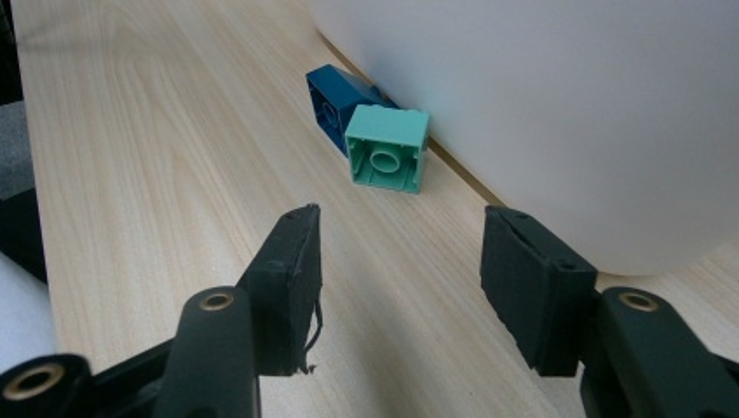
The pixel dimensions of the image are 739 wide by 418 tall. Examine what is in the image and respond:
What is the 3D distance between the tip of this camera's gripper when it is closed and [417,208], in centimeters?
5.7

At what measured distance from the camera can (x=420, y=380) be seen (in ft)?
0.42

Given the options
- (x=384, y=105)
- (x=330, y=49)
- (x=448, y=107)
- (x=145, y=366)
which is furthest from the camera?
(x=330, y=49)

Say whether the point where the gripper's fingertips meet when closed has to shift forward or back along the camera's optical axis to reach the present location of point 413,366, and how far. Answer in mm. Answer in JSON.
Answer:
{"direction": "forward", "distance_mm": 19}

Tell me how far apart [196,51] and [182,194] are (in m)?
0.12

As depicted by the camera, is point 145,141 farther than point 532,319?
Yes

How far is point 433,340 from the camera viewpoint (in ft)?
0.45

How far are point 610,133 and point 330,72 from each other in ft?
0.40

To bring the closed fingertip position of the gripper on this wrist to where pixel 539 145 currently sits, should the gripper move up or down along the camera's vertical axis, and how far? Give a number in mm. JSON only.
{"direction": "up", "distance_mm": 27}

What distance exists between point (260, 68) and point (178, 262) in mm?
133

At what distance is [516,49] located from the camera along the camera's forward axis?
0.351ft

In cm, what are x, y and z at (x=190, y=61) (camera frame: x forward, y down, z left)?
(24.5, -9.6, 11.6)

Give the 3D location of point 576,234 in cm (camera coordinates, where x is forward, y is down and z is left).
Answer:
(13.1, 0.9, -7.2)

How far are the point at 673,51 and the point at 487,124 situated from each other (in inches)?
2.49

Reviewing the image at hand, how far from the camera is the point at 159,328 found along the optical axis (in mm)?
145

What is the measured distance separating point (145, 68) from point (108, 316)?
6.67 inches

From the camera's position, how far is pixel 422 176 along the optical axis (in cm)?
17.7

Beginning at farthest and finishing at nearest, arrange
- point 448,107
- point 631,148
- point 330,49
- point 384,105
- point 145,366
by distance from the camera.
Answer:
point 330,49 → point 384,105 → point 448,107 → point 631,148 → point 145,366

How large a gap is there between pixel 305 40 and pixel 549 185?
19.0 cm

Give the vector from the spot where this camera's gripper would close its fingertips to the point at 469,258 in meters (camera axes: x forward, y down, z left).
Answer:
(0.040, 0.014, -0.032)

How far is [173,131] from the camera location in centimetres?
20.8

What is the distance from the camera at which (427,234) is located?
0.16 meters

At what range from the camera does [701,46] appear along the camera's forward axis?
0.07 metres

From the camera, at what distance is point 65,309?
15.3 cm

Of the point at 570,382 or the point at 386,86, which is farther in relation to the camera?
the point at 386,86

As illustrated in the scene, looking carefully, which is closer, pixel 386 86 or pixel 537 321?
pixel 537 321

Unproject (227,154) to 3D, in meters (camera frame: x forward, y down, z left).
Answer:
(0.195, -0.028, 0.073)
